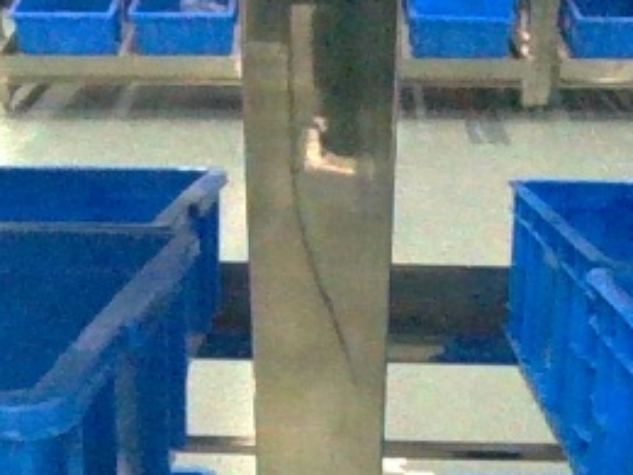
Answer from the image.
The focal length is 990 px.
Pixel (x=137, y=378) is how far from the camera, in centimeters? I'd estimate 56.4 cm.
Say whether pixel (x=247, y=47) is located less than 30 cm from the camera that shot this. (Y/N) Y
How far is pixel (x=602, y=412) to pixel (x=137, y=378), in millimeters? Just about 278 mm.
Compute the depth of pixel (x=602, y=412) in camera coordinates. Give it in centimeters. I'd estimate 58.4 cm.
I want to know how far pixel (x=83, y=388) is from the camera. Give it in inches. That's 16.5 in.
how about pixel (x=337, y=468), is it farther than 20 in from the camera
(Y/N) N
